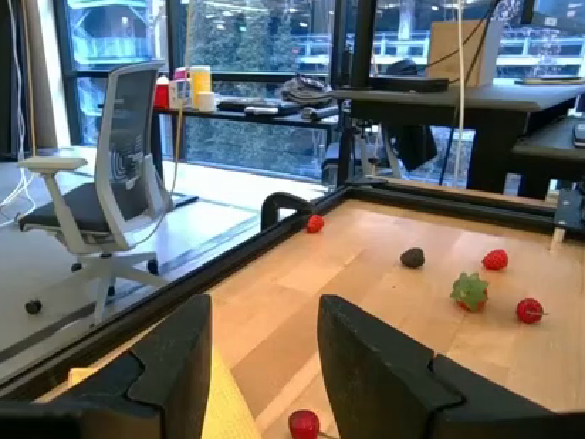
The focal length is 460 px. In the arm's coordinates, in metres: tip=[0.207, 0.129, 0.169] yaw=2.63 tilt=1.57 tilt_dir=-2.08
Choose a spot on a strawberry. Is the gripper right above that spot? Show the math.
Strawberry: pixel (305, 426)
Spot straight below the gripper: below the picture
Error right in the picture ≈ 0.046 m
Error up in the picture ≈ 0.152 m
Picture right, in the arm's axes = (cos(yaw), sin(yaw)) = (cos(2.63), sin(2.63)) = (-0.872, 0.490)
Picture up, in the arm's axes = (-sin(yaw), cos(yaw)) = (-0.490, -0.872)
Move = error right × picture right + error up × picture up = 0.046 × (-0.872, 0.490) + 0.152 × (-0.490, -0.872) = (-0.115, -0.110) m
Goal = tip + move = (0.207, 0.129) + (-0.115, -0.110) = (0.092, 0.019) m
Distance to move = √((-0.115)² + (-0.110)²) = 0.159 m
Lined up (within 0.02 m)? 0.159 ≥ 0.02, so no
